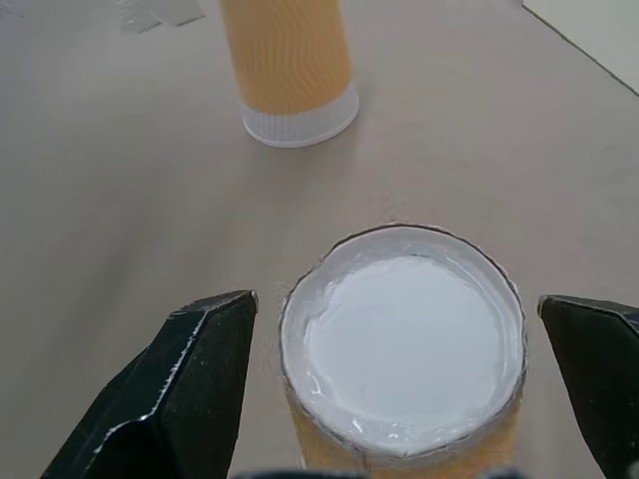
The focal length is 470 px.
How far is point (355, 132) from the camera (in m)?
0.256
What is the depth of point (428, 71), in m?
0.290
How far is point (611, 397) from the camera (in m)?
0.077
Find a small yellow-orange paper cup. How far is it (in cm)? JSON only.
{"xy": [289, 44], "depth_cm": 22.7}
